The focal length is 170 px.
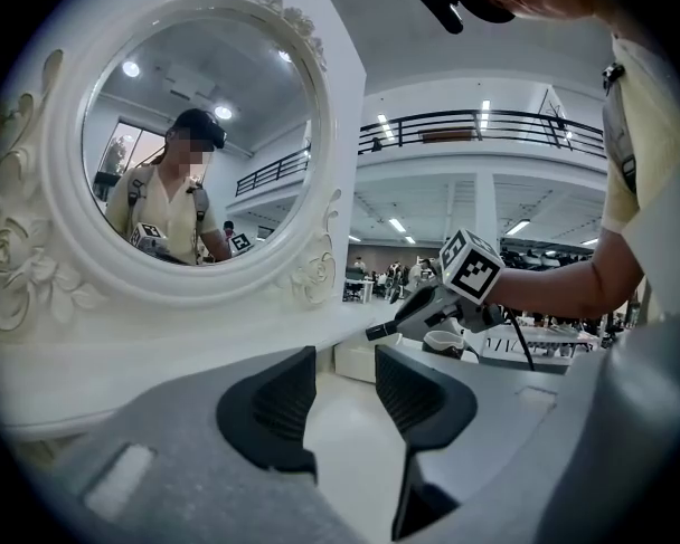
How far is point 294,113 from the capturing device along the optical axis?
2.84 meters

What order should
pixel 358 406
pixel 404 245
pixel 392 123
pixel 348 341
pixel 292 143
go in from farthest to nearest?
pixel 404 245 → pixel 292 143 → pixel 392 123 → pixel 348 341 → pixel 358 406

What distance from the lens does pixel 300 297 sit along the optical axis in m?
0.37

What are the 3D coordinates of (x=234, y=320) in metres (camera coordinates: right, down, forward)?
(-0.169, 0.078, 0.241)

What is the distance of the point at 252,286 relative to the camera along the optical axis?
0.840 feet

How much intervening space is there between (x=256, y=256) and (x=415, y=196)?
336.7cm

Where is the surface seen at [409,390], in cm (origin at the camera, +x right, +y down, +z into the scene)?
(3.1, 5.4, 6.4)

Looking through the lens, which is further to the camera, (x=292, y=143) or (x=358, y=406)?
(x=292, y=143)

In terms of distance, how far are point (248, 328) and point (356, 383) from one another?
0.21m

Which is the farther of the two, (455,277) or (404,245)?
(404,245)

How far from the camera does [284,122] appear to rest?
121.69 inches

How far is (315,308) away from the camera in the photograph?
415mm

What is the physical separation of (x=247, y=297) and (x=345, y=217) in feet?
1.27

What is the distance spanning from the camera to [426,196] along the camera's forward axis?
2.77 meters

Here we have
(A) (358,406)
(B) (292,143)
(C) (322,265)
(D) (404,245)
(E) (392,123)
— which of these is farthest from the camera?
(D) (404,245)

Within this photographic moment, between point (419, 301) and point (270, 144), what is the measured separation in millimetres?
5472

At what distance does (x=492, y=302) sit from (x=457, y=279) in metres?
0.10

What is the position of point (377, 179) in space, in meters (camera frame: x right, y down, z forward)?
(0.572, -1.419, 2.324)

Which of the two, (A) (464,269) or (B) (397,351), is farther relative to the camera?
(A) (464,269)

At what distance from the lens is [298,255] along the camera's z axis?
0.34 meters

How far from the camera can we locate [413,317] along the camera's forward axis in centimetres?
25.7

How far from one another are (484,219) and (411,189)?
1358 mm

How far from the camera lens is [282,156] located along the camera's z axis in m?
3.56
